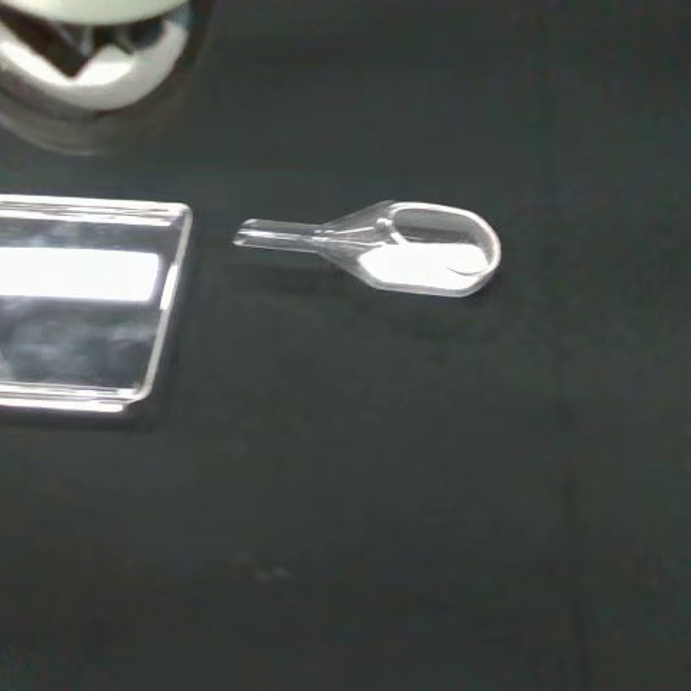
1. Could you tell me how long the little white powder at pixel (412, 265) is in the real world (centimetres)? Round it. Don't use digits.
five centimetres
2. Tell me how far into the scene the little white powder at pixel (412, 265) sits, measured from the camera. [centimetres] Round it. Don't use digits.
thirty-seven centimetres
